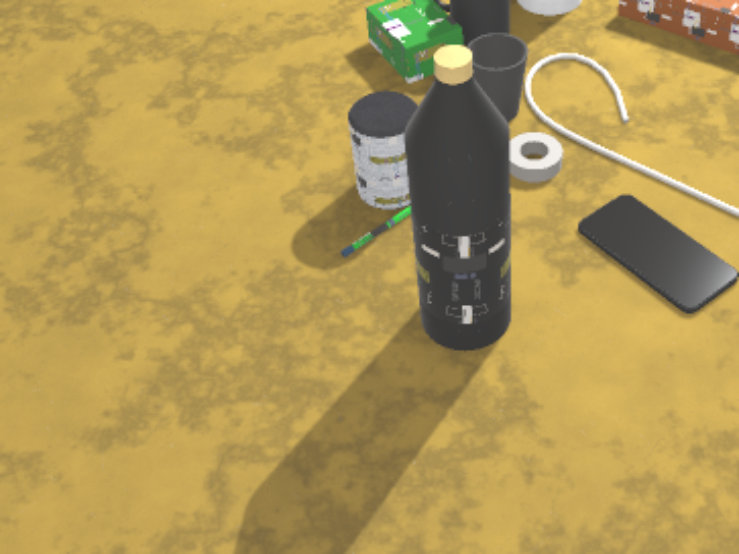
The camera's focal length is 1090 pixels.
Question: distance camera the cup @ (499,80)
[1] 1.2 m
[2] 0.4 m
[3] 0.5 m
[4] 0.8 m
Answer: [1] 1.2 m

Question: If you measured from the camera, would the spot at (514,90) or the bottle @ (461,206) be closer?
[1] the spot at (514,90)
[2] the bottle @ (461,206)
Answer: [2] the bottle @ (461,206)

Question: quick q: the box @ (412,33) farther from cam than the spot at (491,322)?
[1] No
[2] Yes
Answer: [2] Yes

